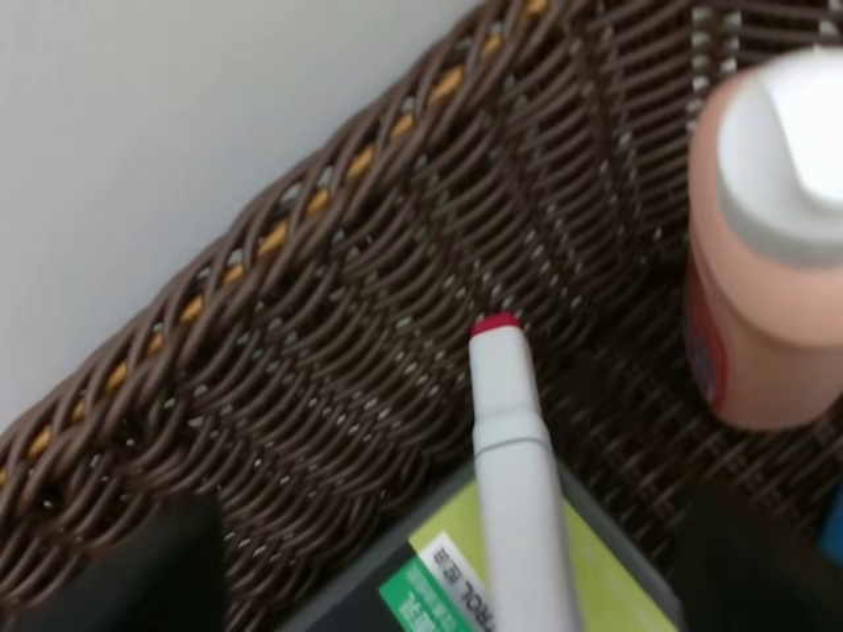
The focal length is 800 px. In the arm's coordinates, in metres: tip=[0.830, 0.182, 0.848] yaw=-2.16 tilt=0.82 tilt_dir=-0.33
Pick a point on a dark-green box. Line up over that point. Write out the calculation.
Dark-green box: pixel (455, 579)
Where the gripper would land: (483, 534)
Error right in the picture ≈ -0.013 m
Error up in the picture ≈ -0.005 m
Picture right, in the arm's axes = (cos(yaw), sin(yaw)) = (cos(-2.16), sin(-2.16)) = (-0.556, -0.831)
Picture up, in the arm's axes = (-sin(yaw), cos(yaw)) = (0.831, -0.556)
Move = error right × picture right + error up × picture up = -0.013 × (-0.556, -0.831) + (-0.005) × (0.831, -0.556) = (0.003, 0.014) m
Goal = tip + move = (0.830, 0.182) + (0.003, 0.014) = (0.833, 0.196) m
Length of the move = √(0.003² + 0.014²) = 0.014 m
Already lined up (within 0.02 m)? 0.014 < 0.02, so yes
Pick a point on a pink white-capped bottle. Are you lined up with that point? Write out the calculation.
Pink white-capped bottle: pixel (764, 238)
Where the gripper would land: (483, 534)
Error right in the picture ≈ 0.050 m
Error up in the picture ≈ 0.033 m
Picture right, in the arm's axes = (cos(yaw), sin(yaw)) = (cos(-2.16), sin(-2.16)) = (-0.556, -0.831)
Picture up, in the arm's axes = (-sin(yaw), cos(yaw)) = (0.831, -0.556)
Move = error right × picture right + error up × picture up = 0.050 × (-0.556, -0.831) + 0.033 × (0.831, -0.556) = (0.000, -0.060) m
Goal = tip + move = (0.830, 0.182) + (0.000, -0.060) = (0.830, 0.122) m
Length of the move = √(0.000² + (-0.060)²) = 0.060 m
Lined up (within 0.02 m)? 0.060 ≥ 0.02, so no
